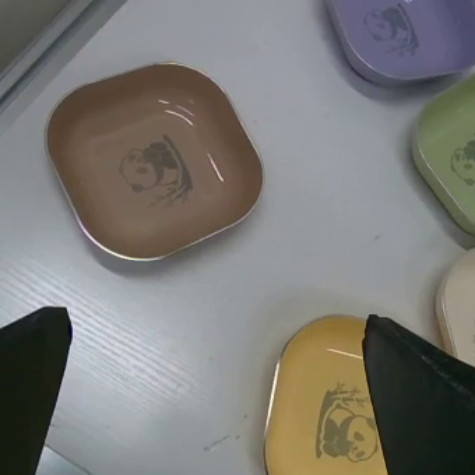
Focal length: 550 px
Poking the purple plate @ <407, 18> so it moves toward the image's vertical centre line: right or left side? right
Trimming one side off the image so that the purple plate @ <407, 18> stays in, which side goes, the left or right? left
